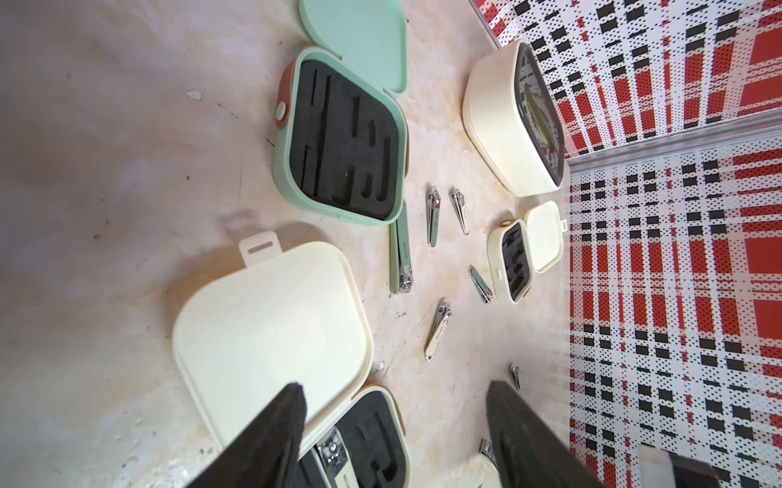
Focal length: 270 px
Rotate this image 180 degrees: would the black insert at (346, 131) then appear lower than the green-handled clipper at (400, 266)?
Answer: yes
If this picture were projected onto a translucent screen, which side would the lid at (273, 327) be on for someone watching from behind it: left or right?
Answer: right
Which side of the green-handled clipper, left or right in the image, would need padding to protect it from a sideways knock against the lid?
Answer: left
